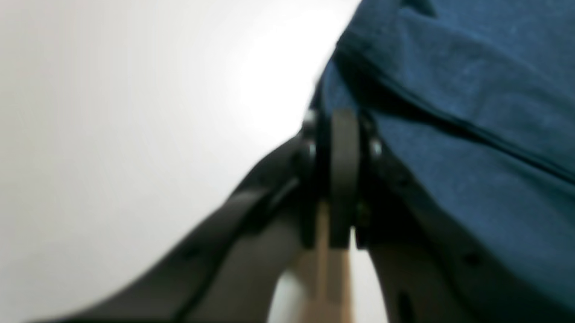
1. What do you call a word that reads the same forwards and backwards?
A word that reads the same in both directions is called a palindrome.
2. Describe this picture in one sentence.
A close-up shows dark, ridged gripper fingers meeting at a piece of dark blue cloth in front of a plain pale surface.
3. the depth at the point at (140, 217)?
~109 mm
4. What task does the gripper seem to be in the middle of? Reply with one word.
Grasping
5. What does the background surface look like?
It is a plain, pale, off-white surface.
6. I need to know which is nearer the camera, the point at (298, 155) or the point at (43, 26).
the point at (298, 155)
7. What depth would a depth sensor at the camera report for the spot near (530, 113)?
~133 mm
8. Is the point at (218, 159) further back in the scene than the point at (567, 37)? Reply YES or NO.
NO
